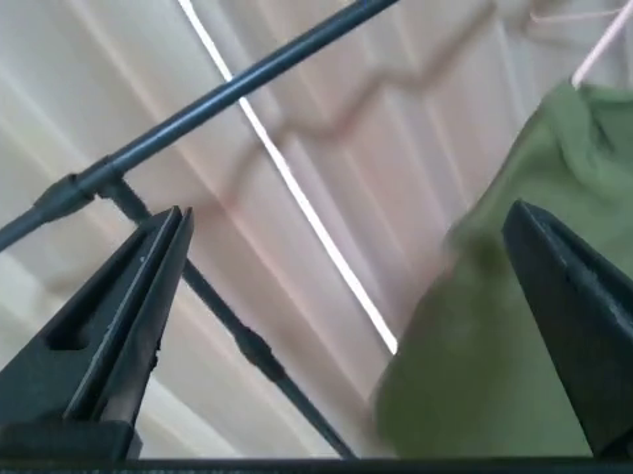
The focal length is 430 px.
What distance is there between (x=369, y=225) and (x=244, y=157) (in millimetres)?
252

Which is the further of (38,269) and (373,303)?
(373,303)

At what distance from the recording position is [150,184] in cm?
57.5

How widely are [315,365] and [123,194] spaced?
572mm

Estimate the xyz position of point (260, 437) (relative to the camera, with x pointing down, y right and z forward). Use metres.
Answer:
(0.445, -0.125, 0.941)

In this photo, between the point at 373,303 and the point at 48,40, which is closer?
the point at 48,40

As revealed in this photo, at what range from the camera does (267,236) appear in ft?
2.251

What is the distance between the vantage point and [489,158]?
0.742 metres

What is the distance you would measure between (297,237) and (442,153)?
277 millimetres

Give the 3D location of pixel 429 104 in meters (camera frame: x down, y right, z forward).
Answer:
(-0.204, 0.172, 0.654)

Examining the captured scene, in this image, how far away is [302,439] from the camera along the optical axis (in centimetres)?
100.8

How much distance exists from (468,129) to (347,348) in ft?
1.556

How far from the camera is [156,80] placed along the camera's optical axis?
1.740 feet

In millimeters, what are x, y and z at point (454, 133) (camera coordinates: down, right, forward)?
(-169, 223, 693)

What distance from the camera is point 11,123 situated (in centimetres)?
49.6

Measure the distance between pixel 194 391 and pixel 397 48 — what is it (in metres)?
0.686

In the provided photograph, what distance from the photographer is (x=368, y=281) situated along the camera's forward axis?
78.9cm

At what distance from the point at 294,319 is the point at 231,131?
14.68 inches

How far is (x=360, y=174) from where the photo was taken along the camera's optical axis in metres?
0.682

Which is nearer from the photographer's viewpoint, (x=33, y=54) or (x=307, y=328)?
(x=33, y=54)

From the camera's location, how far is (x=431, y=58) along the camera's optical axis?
0.618m
